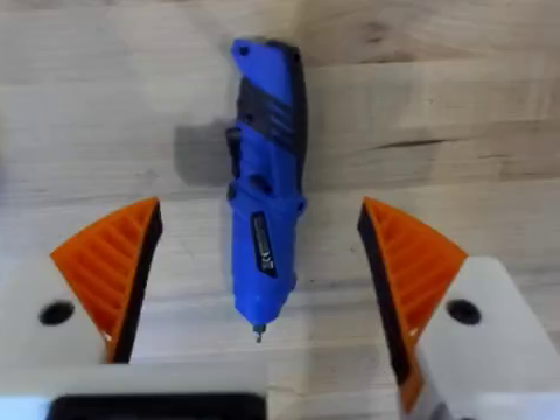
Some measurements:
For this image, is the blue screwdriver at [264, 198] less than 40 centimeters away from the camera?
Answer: Yes
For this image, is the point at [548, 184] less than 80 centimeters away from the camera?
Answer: Yes
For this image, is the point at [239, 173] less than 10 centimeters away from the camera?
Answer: No
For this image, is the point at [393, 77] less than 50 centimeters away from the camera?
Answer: Yes
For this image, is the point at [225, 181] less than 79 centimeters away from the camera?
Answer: Yes
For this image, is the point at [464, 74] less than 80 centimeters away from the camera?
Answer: Yes
